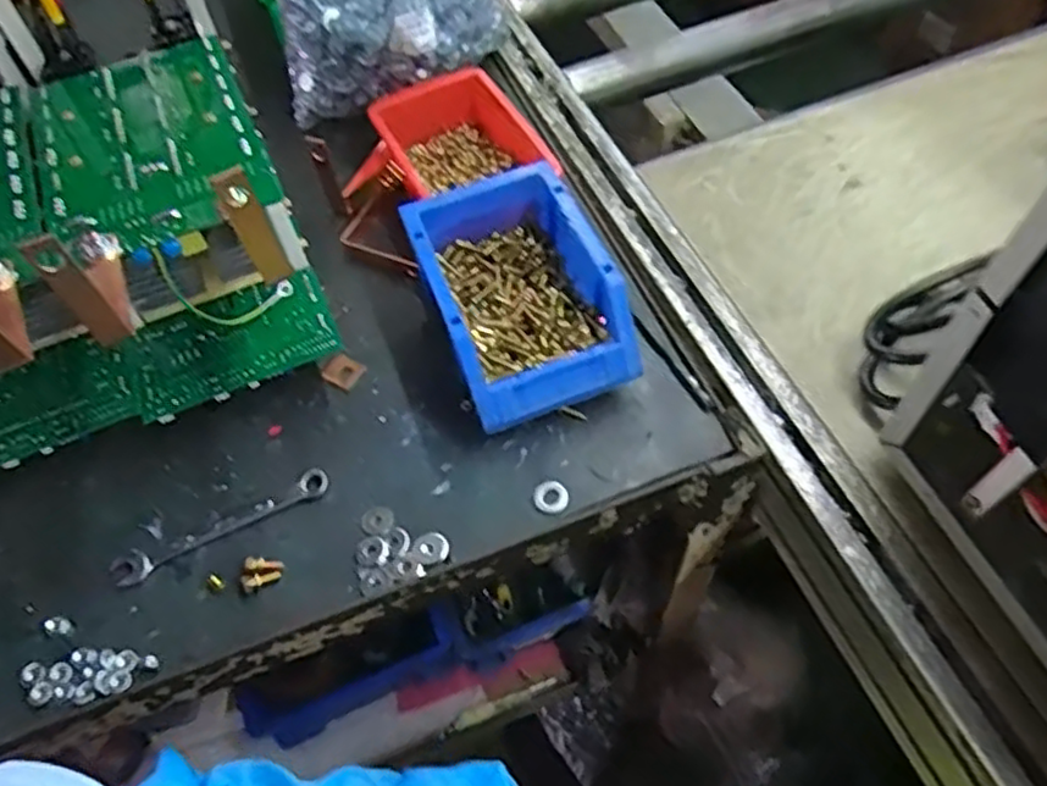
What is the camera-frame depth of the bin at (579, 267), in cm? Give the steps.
Opposite edges: (485, 179), (571, 405)
Real span parallel to the image plane ≈ 15.7 cm
Apparent span = √((571 - 485)² + (405 - 179)²) = 242 px
Focal length ≈ 790 px
Depth = focal length · real span / apparent span = 790 · 15.7 / 242 = 51.3 cm
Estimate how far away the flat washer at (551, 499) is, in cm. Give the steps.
Opposite edges: (532, 497), (569, 497)
Real span parallel to the image plane ≈ 2.2 cm
Apparent span = 569 - 532 = 37 px
Depth = focal length · real span / apparent span = 790 · 2.2 / 37 = 47.0 cm
